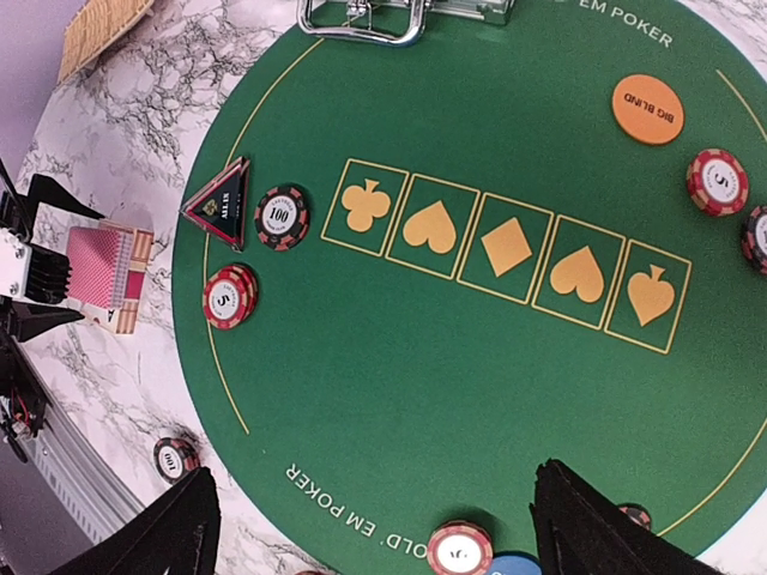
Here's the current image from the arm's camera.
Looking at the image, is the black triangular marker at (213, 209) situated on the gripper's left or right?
Left.

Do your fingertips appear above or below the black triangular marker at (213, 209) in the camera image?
Below.

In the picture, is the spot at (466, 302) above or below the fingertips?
Above.

